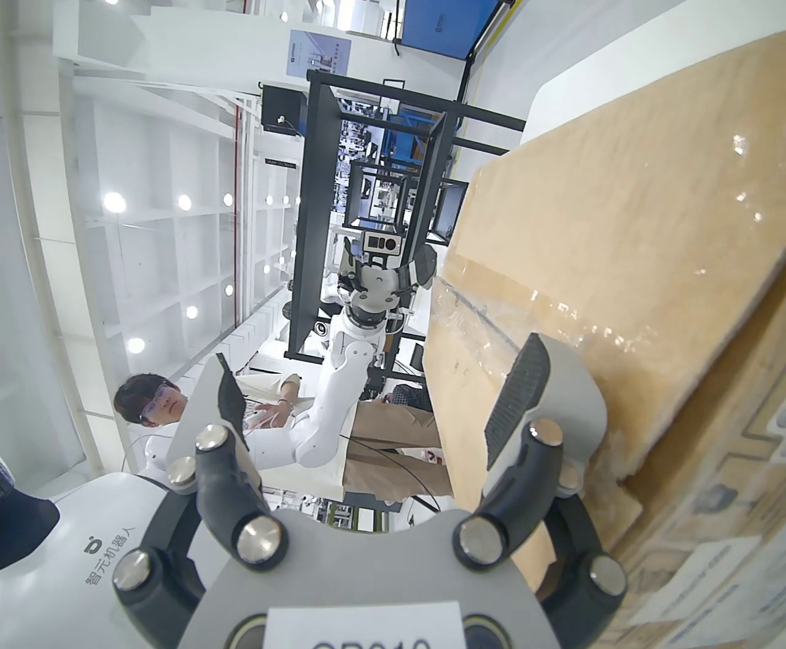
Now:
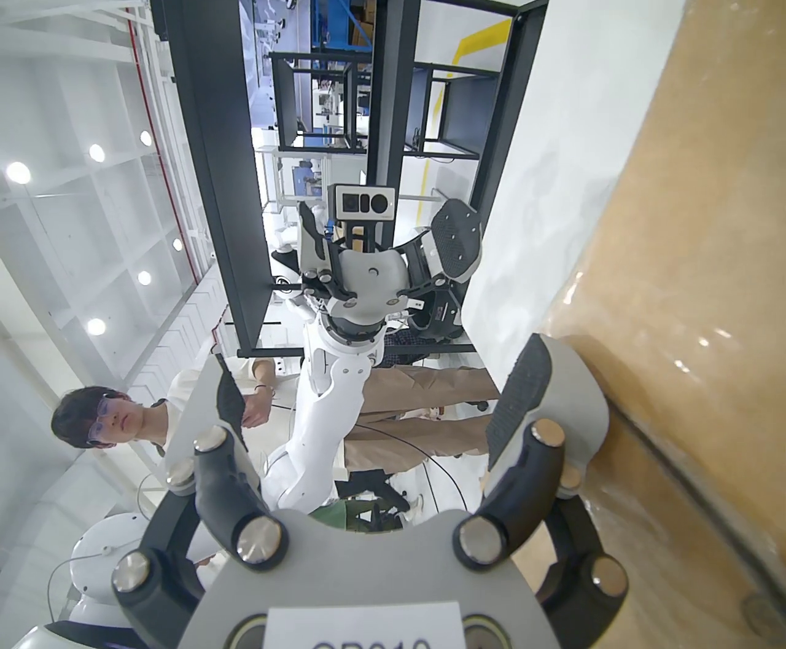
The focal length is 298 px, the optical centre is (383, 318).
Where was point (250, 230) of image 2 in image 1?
[314, 267]
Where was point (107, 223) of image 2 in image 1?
[175, 260]
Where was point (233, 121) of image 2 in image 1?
[322, 199]
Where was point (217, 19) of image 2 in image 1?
[327, 142]
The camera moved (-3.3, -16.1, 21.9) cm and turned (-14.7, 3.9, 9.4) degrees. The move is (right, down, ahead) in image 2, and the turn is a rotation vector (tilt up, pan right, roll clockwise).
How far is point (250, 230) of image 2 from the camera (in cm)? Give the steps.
In image 1: (314, 267)
Lens distortion: small
Without the rotation = (314, 267) rotated by (14.7, -3.9, -9.4) degrees = (271, 197)
Disparity in y = 197 − 230 = -33 px
Pixels from centre = 197 − 318 = -121 px
Depth = (focal length × move down − pixels from centre × move ahead) / disparity = (298 × (-16.1) − (-121) × 21.9) / (-33) = (-4797.8 − (-2649.9)) / (-33) = -2147.9 / (-33) = 65.1 cm
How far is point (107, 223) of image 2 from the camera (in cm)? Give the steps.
In image 1: (175, 260)
Lens distortion: too large to triangulate
Estimated depth ≈ 373.8 cm
